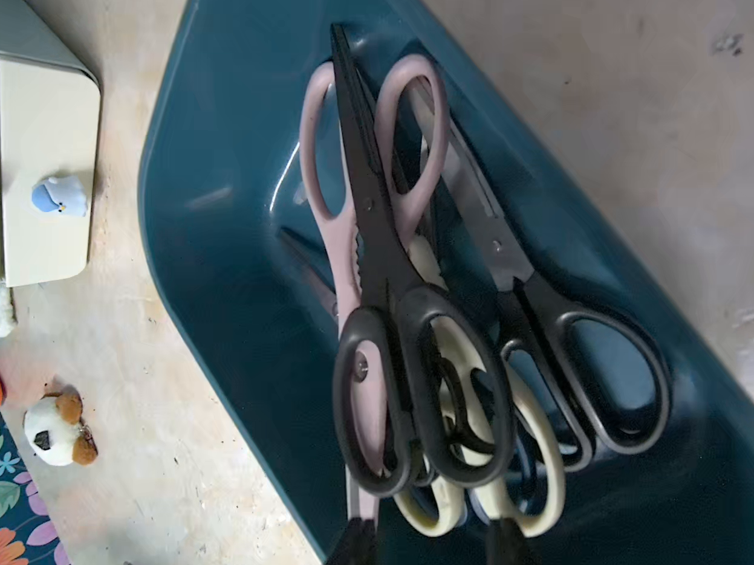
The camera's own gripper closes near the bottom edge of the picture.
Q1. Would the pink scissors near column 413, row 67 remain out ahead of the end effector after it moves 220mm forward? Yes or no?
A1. No

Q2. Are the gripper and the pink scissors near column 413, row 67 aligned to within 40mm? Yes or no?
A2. No

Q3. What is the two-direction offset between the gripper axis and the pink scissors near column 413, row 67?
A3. Left by 5mm; up by 96mm

